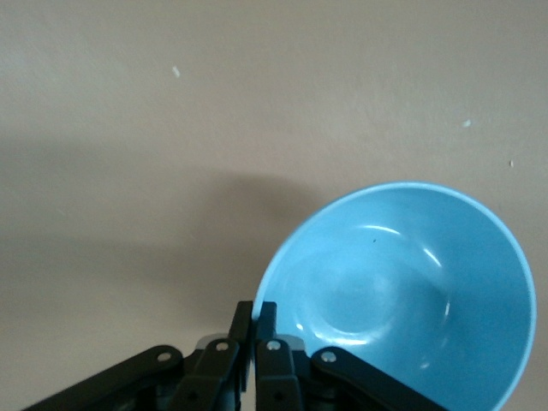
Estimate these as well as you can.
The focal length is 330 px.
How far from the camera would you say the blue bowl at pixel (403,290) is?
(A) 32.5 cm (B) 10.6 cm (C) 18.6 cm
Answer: (C)
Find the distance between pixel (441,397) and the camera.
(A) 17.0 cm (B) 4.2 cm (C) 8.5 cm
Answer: (A)
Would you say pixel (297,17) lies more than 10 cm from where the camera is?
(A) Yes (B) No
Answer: (A)
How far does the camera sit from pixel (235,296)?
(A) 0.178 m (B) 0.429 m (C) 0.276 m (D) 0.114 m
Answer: (C)
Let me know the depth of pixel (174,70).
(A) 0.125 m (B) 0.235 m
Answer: (B)
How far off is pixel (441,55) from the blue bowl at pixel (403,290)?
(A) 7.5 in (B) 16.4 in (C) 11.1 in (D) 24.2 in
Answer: (A)
